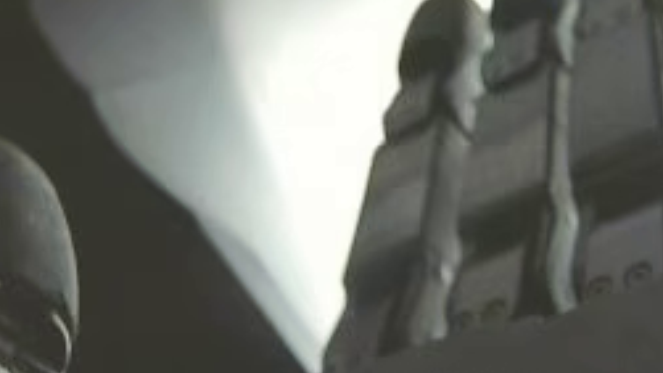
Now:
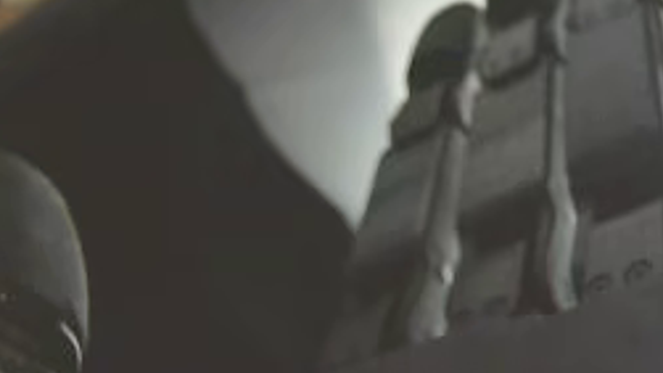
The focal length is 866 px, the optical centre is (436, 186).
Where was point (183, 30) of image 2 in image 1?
[27, 37]
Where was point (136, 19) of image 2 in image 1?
out of view
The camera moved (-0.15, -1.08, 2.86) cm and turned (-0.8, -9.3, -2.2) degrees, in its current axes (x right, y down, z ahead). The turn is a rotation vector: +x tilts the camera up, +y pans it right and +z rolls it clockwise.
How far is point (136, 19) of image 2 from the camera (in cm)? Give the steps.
Same point in image 1: out of view, so can't triangulate
Depth ≈ 57.8 cm
